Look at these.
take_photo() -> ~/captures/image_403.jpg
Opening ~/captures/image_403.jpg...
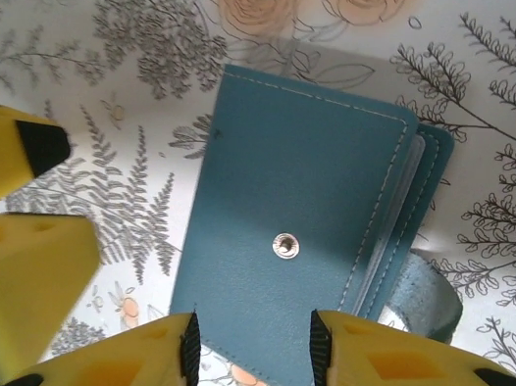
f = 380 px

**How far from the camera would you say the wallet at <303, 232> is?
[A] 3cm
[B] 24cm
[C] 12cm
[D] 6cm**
[C] 12cm

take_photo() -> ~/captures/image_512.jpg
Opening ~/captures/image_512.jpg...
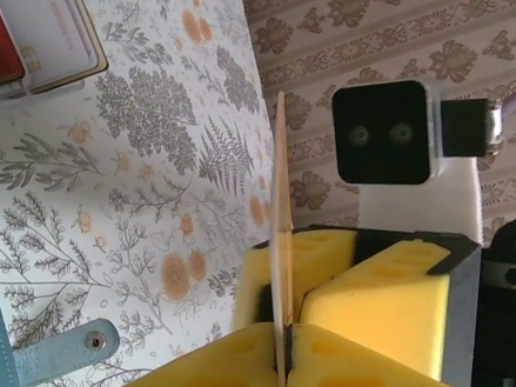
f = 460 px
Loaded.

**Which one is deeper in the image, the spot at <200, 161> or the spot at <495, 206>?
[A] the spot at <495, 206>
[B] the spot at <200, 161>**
[A] the spot at <495, 206>

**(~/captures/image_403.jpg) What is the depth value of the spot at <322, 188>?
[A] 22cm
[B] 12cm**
[B] 12cm

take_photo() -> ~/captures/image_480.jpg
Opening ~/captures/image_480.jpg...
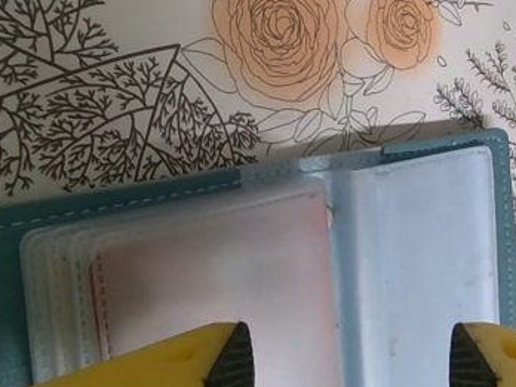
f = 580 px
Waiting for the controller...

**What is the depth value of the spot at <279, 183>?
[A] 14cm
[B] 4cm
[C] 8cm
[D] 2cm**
[A] 14cm

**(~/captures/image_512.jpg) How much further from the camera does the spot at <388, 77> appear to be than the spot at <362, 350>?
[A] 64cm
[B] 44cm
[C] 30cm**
[A] 64cm

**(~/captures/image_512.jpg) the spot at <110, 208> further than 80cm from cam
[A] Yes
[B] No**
[B] No

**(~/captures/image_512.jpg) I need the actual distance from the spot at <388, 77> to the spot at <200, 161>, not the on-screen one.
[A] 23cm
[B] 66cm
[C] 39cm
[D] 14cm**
[C] 39cm

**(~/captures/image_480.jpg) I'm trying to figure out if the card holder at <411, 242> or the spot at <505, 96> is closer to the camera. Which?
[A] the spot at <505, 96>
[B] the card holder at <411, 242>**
[B] the card holder at <411, 242>

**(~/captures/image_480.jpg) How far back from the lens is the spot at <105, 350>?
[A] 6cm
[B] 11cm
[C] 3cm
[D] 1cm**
[B] 11cm

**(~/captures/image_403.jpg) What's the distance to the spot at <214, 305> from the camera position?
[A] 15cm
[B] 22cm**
[A] 15cm

